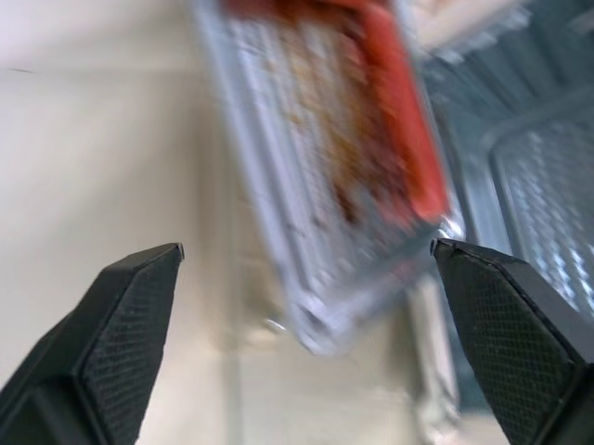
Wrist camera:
Prompt: What depth would a depth sensor at the camera report for the surface at <153, 305>?
(a) 0.04 m
(b) 0.02 m
(c) 0.08 m
Response: (c)

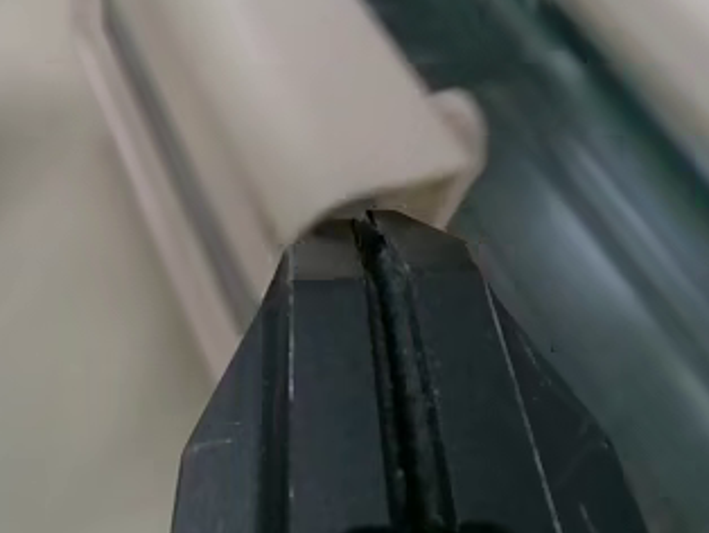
Prompt: What depth would a depth sensor at the camera report for the surface at <527, 421>?
(a) 0.06 m
(b) 0.13 m
(c) 0.03 m
Response: (a)

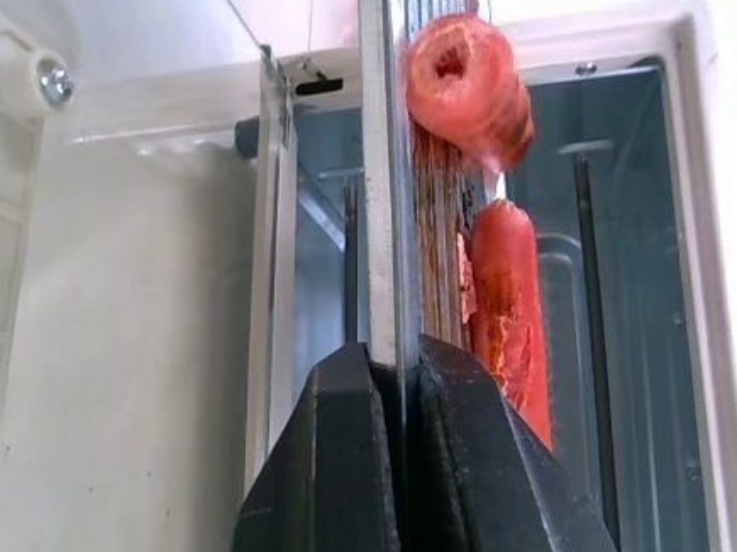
Prompt: What depth would a depth sensor at the camera report for the surface at <312, 422>?
(a) 0.07 m
(b) 0.13 m
Response: (a)

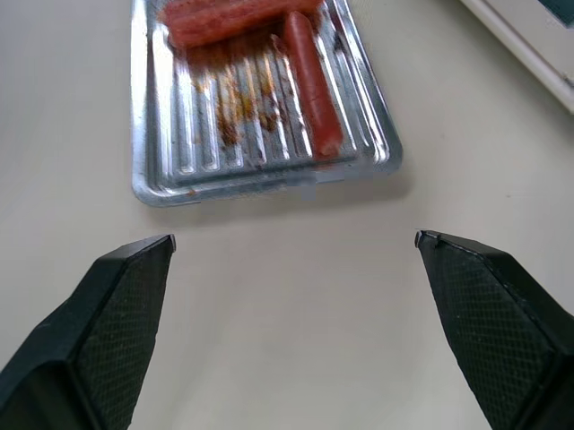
Prompt: What depth would a depth sensor at the camera report for the surface at <185, 171>?
(a) 0.18 m
(b) 0.33 m
(c) 0.10 m
(d) 0.59 m
Response: (a)

